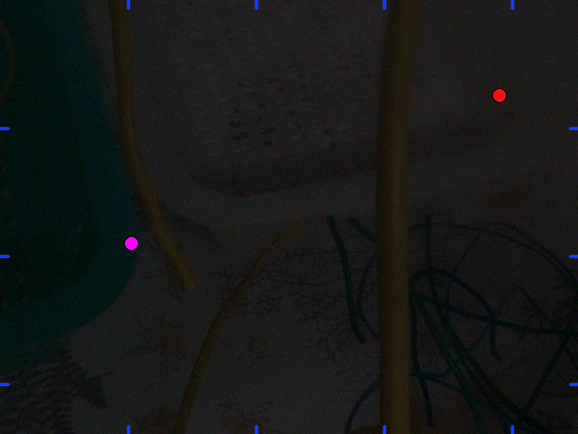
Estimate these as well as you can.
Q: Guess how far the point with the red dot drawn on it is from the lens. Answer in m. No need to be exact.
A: 0.41
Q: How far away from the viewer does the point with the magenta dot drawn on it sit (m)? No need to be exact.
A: 0.23
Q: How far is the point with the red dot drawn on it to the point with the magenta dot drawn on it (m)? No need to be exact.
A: 0.28
